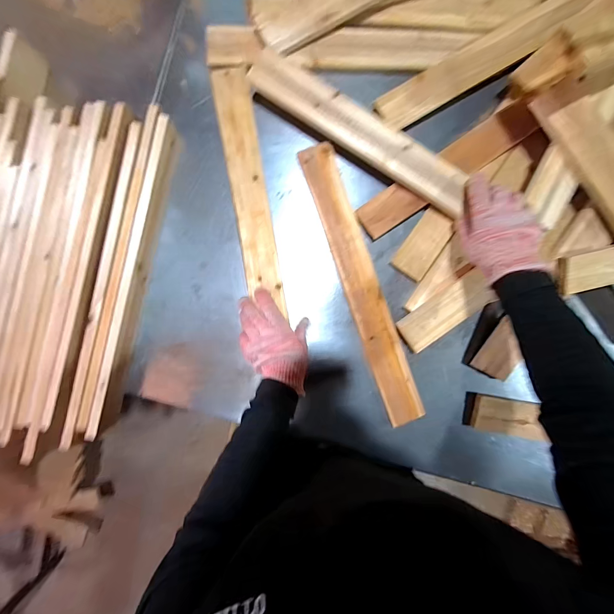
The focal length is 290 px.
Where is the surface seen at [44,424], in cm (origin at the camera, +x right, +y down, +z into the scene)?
(-39.3, 17.6, 43.1)

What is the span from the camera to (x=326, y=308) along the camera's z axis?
51.0 cm

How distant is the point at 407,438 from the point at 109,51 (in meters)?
0.822

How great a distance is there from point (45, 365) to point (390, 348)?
0.540 m

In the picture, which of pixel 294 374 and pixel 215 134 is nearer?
pixel 294 374

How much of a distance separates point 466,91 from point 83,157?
0.615 m

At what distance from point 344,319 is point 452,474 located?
337mm

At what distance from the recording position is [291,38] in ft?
1.504

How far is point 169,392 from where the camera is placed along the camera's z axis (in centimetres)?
51.3

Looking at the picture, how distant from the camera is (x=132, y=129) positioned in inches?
16.96

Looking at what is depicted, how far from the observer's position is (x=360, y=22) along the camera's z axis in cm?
46.7

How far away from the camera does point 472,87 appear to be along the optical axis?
0.469 meters

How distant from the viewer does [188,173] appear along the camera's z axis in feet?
1.627

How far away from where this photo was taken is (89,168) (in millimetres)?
434

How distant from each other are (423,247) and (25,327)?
0.641 meters

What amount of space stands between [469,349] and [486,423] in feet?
0.418

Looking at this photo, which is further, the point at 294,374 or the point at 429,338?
the point at 429,338

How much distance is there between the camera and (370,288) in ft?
1.580

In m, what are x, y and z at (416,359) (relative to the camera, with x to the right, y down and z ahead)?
(0.191, 0.091, 0.501)

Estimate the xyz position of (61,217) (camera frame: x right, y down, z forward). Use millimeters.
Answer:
(-373, -136, 435)
